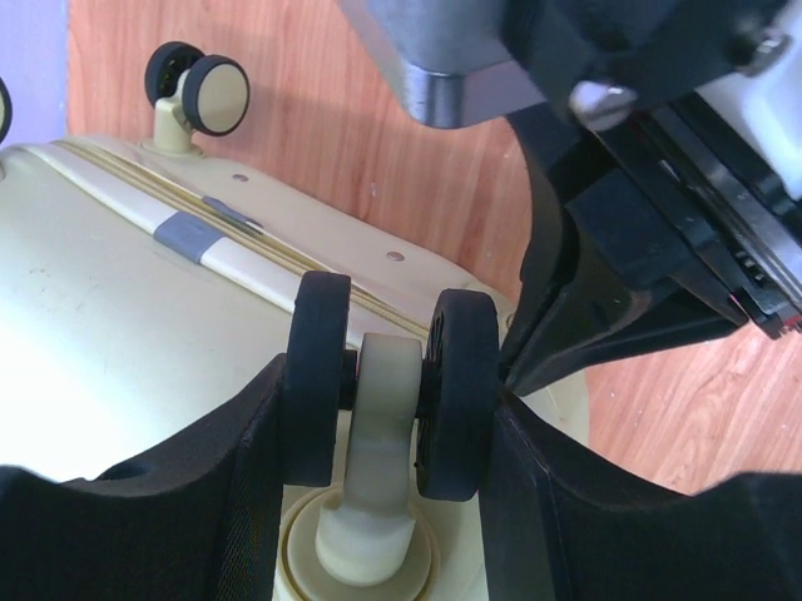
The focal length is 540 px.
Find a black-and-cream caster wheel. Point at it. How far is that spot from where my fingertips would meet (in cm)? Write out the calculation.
Where the fingertips would meet: pixel (396, 373), depth ≈ 14.9 cm
Black-and-cream caster wheel: pixel (461, 382), depth ≈ 11.7 cm
Ahead = object depth − fingertip depth = 11.7 − 14.9 = -3.2 cm
Right of the fingertips ≈ 1.4 cm
Down from the fingertips ≈ -0.2 cm
Distance = √(ahead² + right² + down²) = √((-3.2)² + 1.4² + (-0.2)²) = 3.5 cm
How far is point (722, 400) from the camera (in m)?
0.350
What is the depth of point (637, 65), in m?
0.062
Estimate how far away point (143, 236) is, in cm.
24.8
